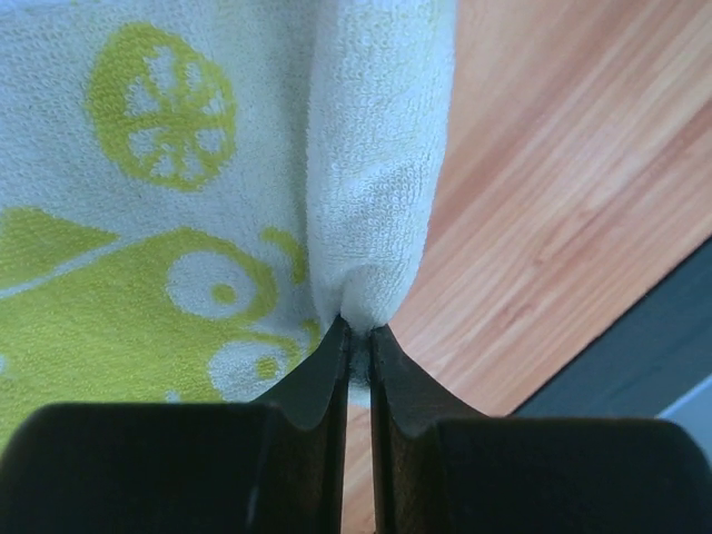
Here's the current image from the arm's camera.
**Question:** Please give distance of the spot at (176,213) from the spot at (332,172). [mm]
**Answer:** approx. 43 mm

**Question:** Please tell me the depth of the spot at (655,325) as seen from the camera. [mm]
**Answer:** approx. 221 mm

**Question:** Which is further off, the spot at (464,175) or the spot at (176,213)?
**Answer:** the spot at (464,175)

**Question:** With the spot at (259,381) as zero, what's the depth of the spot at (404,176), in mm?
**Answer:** approx. -45 mm

